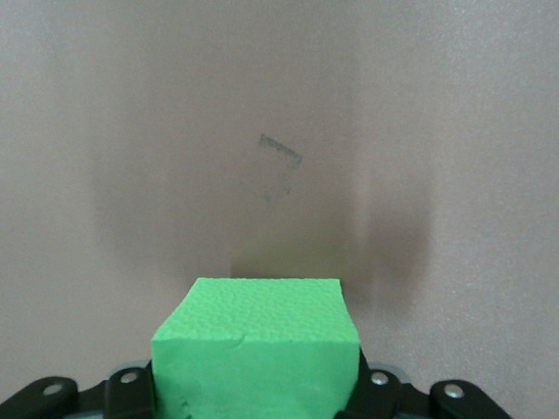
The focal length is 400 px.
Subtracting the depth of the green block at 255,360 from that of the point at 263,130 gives 5.4 cm.
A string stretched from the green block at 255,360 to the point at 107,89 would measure 13.7 cm.
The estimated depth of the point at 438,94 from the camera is 14.8 cm.
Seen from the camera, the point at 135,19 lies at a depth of 17.1 cm.
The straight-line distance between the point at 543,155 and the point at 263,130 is 10.7 cm.
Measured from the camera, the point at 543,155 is 14.2 cm away.
